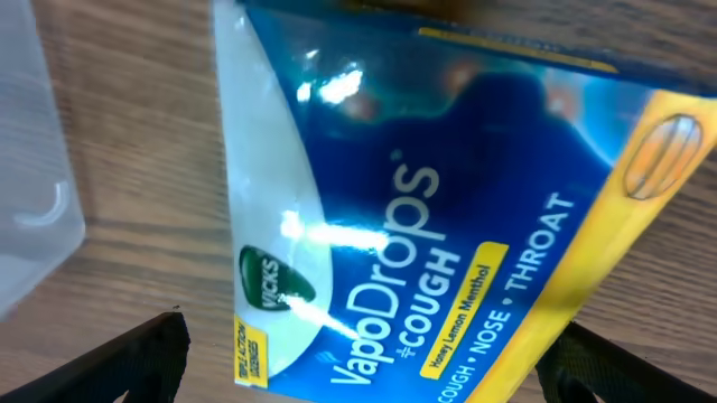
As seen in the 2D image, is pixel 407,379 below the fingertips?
Yes
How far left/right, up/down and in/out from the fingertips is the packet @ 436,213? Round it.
Right by 2 centimeters, up by 4 centimeters, back by 1 centimeter
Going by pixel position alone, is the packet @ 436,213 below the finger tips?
No
